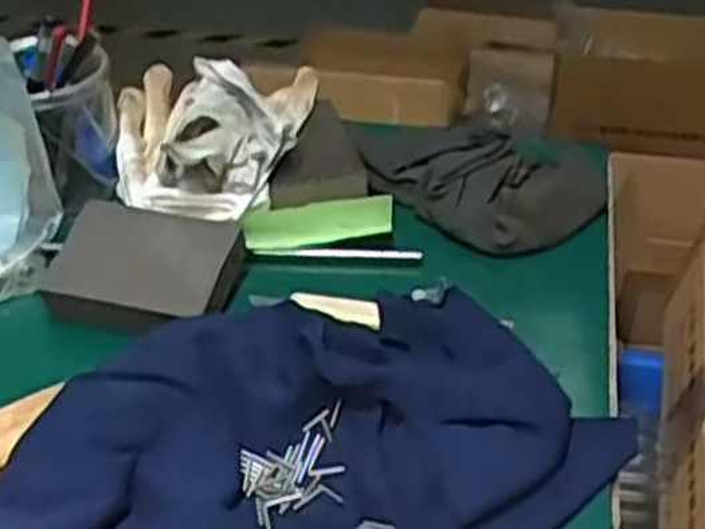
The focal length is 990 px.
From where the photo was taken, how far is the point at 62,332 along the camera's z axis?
567 mm

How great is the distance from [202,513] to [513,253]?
0.846 ft

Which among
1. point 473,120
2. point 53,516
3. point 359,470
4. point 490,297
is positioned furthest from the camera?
point 473,120

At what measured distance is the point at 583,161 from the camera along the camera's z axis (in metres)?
0.684

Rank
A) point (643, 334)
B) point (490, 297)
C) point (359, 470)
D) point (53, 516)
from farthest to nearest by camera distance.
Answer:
1. point (643, 334)
2. point (490, 297)
3. point (359, 470)
4. point (53, 516)

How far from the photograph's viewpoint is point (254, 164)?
60.7cm

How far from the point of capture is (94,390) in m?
0.467

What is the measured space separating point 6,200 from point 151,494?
237 mm

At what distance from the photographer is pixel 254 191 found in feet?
1.990

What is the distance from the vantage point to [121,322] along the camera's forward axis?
0.549 meters

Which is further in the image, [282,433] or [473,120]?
[473,120]

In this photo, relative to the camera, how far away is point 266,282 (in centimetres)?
60.5

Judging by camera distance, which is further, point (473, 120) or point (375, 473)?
point (473, 120)

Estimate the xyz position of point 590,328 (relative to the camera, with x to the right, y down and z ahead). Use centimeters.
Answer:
(13.7, 3.7, 57.2)

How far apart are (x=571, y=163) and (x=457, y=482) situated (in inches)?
12.01

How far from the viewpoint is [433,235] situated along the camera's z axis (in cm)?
63.1

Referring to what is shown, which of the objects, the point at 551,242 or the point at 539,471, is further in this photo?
the point at 551,242

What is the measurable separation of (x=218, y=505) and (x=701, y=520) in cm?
37.2

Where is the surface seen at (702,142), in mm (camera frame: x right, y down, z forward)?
(488, -169, 1382)

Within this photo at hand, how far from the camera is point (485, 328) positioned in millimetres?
533

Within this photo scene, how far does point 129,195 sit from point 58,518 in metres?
0.264

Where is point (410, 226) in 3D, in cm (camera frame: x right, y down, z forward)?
(3.8, -2.5, 64.8)

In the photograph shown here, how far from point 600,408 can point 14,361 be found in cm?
34.4
